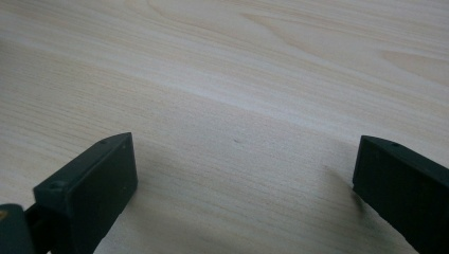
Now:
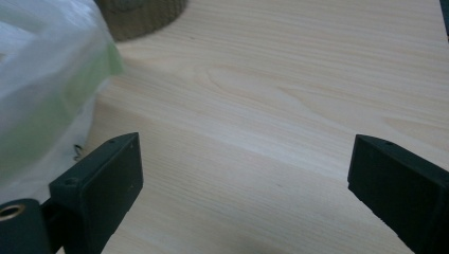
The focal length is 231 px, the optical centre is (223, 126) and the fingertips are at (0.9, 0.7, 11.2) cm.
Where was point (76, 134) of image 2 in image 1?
out of view
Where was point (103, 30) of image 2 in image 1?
out of view
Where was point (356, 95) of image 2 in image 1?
[344, 24]
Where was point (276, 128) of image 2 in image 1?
[237, 65]
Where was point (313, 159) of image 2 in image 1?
[286, 104]
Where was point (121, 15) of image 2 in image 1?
out of view
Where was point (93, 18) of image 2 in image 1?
out of view
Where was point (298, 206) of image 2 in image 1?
[262, 169]
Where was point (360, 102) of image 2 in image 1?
[349, 32]
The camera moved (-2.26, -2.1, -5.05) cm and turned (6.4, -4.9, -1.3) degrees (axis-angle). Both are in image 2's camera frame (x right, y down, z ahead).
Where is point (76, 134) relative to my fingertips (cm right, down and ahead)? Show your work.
Match in image 1: out of view, so can't triangulate
Estimated depth ≈ 18.1 cm
Right of the camera = (x - centre x) · depth / focal length = (76 - 223) · 18.1 / 231 = -11.5 cm
Down from the camera = (y - centre y) · depth / focal length = (134 - 126) · 18.1 / 231 = 0.6 cm
From the fingertips = (right, down, depth) - fingertips = (-11.5, 0.6, 18.1) - (0.9, 0.7, 11.2) = (-12.4, -0.1, 6.9) cm
Between the fingers? no
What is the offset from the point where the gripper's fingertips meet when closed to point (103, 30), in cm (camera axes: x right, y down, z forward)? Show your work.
Match in image 1: out of view, so can't triangulate
Estimated depth ≈ 17.6 cm
Right of the camera ≈ -9.3 cm
Down from the camera ≈ -7.4 cm
From the fingertips = (right, down, depth) - fingertips = (-9.3, -7.4, 17.6) - (0.9, 0.7, 11.2) = (-10.2, -8.1, 6.4) cm
Between the fingers? no
